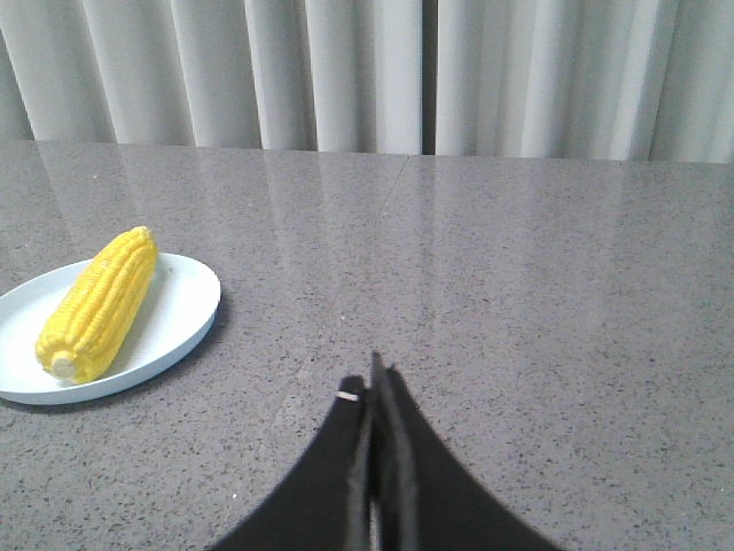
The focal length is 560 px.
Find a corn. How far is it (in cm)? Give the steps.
Position in the image: (83, 335)
Edge pixels: (73, 286), (133, 320)
Span in the image = sqrt((133 - 73)^2 + (320 - 286)^2) = 69 px
Real span: about 4.8 cm
Distance from the camera = focal length * real span / span in the image = 560 * 4.8 / 69 = 39.0 cm
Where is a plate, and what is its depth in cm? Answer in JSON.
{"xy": [174, 318], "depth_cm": 45.1}
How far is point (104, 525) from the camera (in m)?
0.297
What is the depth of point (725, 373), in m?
0.375
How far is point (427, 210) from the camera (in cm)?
62.5
